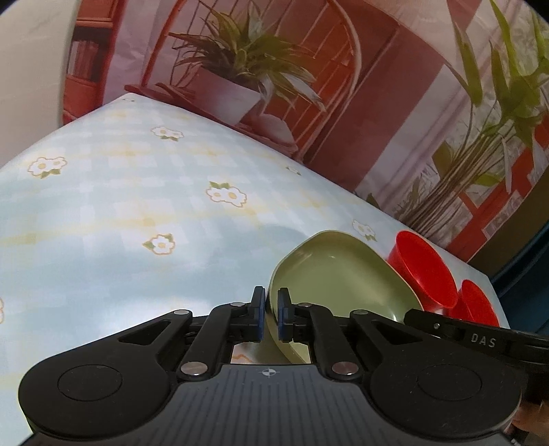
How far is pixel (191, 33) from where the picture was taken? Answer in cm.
35.8 centimeters

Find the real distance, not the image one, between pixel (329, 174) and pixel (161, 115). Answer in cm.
32.7 centimeters

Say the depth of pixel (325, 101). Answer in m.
0.399 meters

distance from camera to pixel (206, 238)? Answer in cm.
21.4 centimeters

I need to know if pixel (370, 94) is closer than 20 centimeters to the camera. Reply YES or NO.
NO

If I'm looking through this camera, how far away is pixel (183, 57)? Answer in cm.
39.3 centimeters

